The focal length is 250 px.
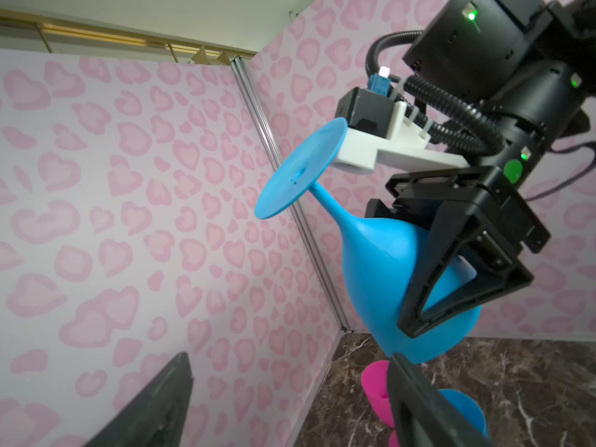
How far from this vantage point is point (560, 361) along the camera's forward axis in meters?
0.56

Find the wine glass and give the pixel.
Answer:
(371,271)

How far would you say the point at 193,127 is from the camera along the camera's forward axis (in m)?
0.64

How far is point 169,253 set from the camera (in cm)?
52.6

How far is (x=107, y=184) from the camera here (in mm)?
463

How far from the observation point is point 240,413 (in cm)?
56.6

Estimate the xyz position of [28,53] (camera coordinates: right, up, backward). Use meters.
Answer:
(-0.467, 0.276, -0.410)

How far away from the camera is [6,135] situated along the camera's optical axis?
0.37 m

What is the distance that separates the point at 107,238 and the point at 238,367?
389 mm

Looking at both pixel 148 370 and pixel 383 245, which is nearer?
pixel 383 245

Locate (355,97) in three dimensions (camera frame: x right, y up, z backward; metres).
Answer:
(0.036, 0.075, -0.162)

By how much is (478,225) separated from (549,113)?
0.11 m

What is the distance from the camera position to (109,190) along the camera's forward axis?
0.46 meters

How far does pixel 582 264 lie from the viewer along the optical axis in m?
0.60

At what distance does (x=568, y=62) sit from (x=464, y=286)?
165 millimetres

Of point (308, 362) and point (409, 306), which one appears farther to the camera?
point (308, 362)

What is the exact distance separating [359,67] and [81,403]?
0.87 m

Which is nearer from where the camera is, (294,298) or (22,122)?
(22,122)
